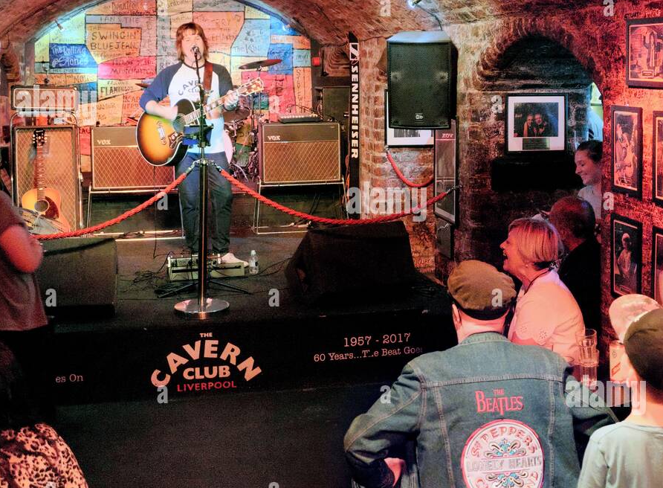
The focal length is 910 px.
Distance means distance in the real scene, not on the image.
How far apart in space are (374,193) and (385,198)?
0.17 metres

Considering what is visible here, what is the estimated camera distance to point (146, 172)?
412 inches

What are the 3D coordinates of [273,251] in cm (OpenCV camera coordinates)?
(-49, 7, 768)

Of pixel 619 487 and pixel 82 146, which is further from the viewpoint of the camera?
pixel 82 146

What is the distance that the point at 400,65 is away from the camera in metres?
7.06

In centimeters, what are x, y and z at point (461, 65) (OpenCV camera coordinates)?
(104, -144, 725)

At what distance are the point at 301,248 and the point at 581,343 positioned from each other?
306 centimetres

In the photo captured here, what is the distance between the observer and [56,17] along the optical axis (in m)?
11.4

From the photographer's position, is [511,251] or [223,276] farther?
[223,276]

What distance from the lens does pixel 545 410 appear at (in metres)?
2.18

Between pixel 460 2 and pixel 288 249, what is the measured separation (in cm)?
252

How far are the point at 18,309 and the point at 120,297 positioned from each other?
6.85ft

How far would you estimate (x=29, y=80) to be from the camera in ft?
40.7

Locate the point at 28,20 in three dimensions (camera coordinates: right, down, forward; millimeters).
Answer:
(-3445, -2547, 10560)

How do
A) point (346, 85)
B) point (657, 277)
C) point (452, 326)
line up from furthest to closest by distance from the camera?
1. point (346, 85)
2. point (452, 326)
3. point (657, 277)

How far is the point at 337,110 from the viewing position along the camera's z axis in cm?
1171

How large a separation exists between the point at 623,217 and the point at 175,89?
3.12 metres

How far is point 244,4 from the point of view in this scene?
1315cm

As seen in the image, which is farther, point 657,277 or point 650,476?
point 657,277

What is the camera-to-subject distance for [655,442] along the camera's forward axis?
206cm

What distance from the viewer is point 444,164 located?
7.84 metres

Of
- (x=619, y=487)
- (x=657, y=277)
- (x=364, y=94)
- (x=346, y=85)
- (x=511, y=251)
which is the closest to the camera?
(x=619, y=487)

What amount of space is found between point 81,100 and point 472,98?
7.77m
